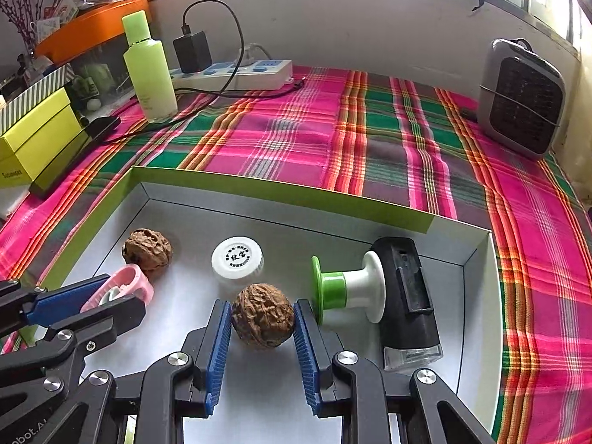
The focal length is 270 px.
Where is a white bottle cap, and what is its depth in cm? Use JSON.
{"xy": [238, 259], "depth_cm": 13.5}
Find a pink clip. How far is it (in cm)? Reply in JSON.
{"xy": [128, 281], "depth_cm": 13.9}
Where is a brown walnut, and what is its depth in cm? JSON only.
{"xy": [263, 315], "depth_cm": 10.7}
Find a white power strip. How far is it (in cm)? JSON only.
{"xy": [243, 72], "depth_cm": 31.1}
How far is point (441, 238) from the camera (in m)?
0.120
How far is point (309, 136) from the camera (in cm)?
22.4
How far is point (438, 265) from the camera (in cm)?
13.1
